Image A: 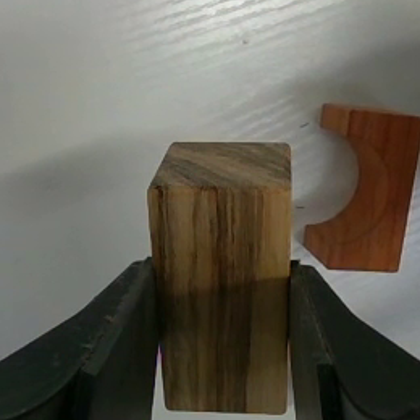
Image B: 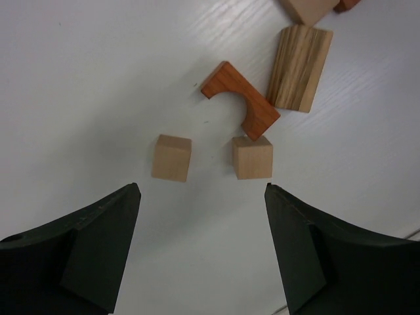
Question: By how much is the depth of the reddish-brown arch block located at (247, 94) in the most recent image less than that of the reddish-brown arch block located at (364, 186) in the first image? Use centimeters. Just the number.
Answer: 5.7

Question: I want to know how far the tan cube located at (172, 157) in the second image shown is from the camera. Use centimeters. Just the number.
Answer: 21.0

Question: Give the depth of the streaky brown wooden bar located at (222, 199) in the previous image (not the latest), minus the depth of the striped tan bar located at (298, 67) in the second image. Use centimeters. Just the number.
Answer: -6.1

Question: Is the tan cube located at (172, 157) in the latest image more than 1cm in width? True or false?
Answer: True.

